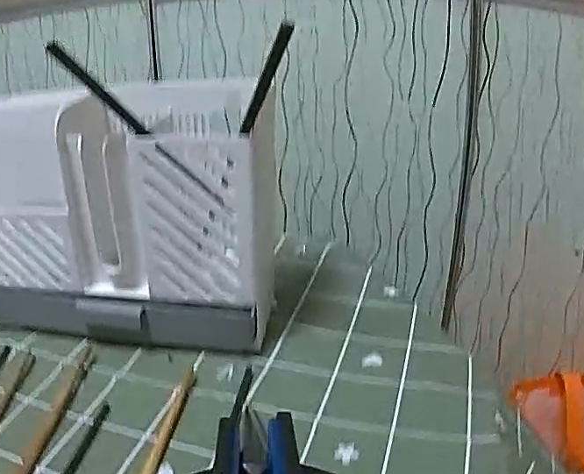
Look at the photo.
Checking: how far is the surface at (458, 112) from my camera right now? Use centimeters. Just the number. 66.0
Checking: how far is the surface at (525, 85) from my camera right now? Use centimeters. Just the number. 60.8
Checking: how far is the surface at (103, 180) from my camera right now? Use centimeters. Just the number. 34.9
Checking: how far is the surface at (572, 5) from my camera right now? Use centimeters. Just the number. 55.1
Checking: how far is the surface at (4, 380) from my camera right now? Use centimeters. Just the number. 34.6
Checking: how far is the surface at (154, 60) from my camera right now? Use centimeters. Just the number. 75.6
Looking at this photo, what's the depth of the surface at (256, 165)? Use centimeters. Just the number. 33.7
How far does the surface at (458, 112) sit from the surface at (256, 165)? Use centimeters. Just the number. 41.7
